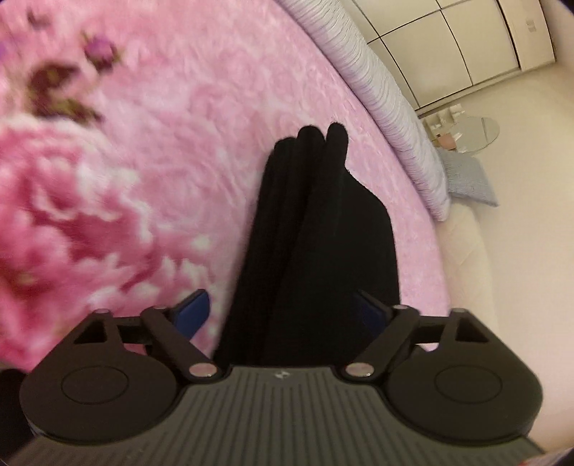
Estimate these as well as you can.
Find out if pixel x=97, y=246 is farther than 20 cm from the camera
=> No.
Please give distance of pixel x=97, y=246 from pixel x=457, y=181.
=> 147.3 cm.
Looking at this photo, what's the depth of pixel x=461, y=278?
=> 110.1 cm.
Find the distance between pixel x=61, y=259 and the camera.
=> 10.5 cm.
